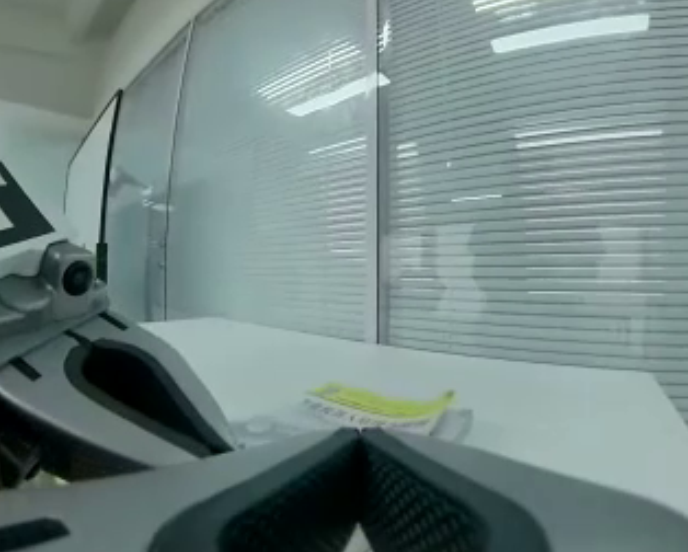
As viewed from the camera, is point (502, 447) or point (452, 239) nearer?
point (502, 447)

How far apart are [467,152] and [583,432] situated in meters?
0.540

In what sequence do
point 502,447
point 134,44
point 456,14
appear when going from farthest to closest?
point 134,44 → point 456,14 → point 502,447

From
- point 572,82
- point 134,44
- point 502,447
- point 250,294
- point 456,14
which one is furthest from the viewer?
point 134,44

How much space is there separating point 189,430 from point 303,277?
0.763 metres

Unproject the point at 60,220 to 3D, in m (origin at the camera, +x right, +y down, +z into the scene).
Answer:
(-0.160, -0.031, 0.153)

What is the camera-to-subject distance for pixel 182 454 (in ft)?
0.371

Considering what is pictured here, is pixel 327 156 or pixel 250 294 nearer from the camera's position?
pixel 327 156

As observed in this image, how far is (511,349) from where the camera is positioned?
1.863 feet

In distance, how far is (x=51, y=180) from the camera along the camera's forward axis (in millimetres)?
2455

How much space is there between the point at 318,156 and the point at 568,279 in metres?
0.671

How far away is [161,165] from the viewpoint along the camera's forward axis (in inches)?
58.89

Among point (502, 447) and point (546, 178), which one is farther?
point (546, 178)

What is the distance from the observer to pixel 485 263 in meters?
0.602

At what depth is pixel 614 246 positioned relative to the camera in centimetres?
46.0

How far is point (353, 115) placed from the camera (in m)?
0.796

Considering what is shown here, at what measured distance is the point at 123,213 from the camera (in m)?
1.818

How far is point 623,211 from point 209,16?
186.8cm

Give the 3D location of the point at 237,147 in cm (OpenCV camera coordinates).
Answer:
(-37.7, -45.2, 110.1)

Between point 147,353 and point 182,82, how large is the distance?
1754 mm

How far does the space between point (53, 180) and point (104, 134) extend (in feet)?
7.481

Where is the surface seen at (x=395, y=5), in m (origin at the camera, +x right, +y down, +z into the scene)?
(0.130, -0.709, 0.716)

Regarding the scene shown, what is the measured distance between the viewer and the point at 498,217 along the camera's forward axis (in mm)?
587
